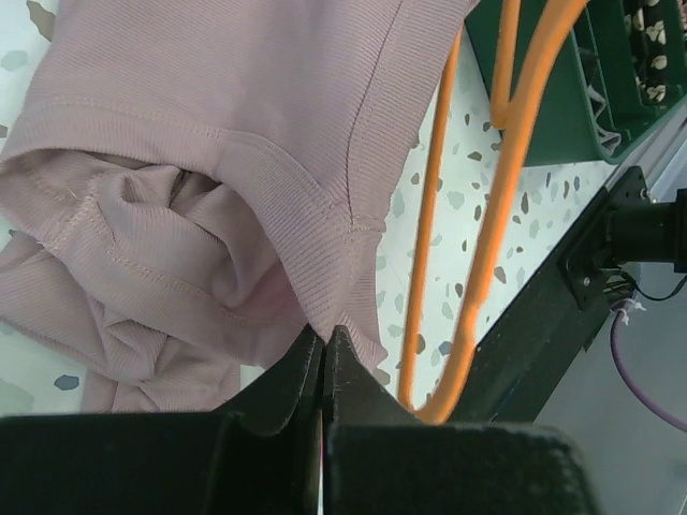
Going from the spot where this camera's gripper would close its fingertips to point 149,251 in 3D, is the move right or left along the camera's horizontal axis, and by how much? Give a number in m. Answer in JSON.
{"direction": "left", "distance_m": 0.070}

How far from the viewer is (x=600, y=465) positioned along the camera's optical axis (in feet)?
1.583

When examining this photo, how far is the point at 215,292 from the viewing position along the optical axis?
0.585ft

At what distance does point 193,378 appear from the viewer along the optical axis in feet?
0.671

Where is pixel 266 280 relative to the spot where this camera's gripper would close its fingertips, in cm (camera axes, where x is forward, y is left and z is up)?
(2.5, 2.6, 1.6)

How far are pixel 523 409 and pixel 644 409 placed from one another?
0.894ft

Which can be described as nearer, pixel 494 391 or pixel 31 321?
pixel 31 321

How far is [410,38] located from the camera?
142 millimetres

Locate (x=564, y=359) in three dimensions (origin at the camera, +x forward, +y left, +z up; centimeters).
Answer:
(42.9, -22.1, -10.2)

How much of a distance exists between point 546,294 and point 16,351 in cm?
41.3

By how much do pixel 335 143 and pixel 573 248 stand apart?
373mm

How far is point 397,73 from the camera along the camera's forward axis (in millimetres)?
140

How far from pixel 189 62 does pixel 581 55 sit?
0.871 feet

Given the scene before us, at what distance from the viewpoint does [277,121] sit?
6.30 inches

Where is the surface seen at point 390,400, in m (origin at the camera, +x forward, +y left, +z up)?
(0.082, -0.008, -0.027)

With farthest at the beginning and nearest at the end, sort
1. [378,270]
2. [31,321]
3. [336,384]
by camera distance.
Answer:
[378,270] > [31,321] > [336,384]

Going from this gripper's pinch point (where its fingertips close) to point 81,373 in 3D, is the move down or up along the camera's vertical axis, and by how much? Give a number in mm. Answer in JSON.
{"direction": "down", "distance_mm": 30}

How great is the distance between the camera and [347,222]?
128 millimetres

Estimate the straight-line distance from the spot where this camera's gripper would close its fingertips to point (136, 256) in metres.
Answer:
0.080

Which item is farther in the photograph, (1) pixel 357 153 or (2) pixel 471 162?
(2) pixel 471 162

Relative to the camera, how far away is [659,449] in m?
0.572

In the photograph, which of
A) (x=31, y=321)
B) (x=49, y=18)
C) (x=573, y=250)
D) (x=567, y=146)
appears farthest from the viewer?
(x=573, y=250)

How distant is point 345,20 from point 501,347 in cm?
31.1

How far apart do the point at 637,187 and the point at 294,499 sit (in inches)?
22.68

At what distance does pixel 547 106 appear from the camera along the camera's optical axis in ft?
1.038

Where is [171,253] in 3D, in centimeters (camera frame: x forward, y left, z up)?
(16.6, 7.2, 0.3)

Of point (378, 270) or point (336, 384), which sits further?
point (378, 270)
